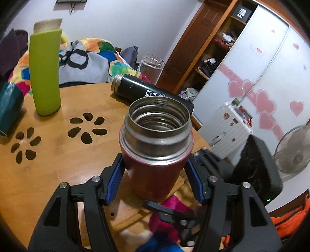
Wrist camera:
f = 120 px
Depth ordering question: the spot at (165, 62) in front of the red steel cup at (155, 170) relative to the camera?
nope

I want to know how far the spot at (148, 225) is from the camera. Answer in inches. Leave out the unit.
4.9

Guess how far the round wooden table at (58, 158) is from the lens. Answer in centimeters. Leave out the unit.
13.2

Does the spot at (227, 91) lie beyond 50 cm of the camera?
yep

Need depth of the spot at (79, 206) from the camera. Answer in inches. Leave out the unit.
4.1

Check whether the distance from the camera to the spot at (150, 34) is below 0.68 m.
nope

